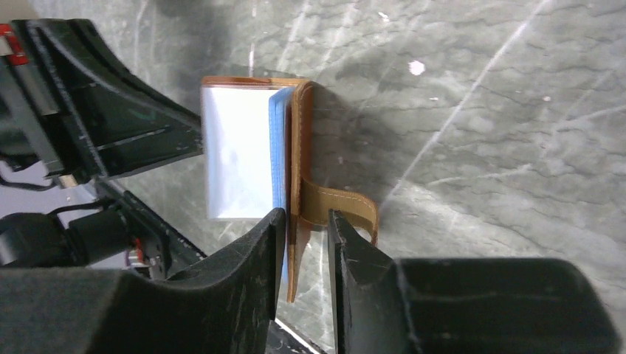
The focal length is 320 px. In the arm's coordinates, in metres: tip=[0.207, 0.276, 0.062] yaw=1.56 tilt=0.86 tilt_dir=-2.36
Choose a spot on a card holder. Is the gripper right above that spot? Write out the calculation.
Card holder: at (311, 198)
Spot straight below the gripper: (367, 185)
Offset right in the image ≈ -0.010 m
Offset up in the image ≈ 0.001 m
Image right, in the arm's axes = (cos(yaw), sin(yaw)) = (cos(1.56), sin(1.56)) = (0.011, 1.000)
Image up, in the arm's axes = (-sin(yaw), cos(yaw)) = (-1.000, 0.011)
Move = offset right × image right + offset up × image up = -0.010 × (0.011, 1.000) + 0.001 × (-1.000, 0.011) = (-0.001, -0.010) m
Target = tip + move = (0.207, 0.276) + (-0.001, -0.010) = (0.206, 0.266) m
Length of the move = √((-0.001)² + (-0.010)²) = 0.010 m
Lined up (within 0.02 m)? 0.010 < 0.02, so yes
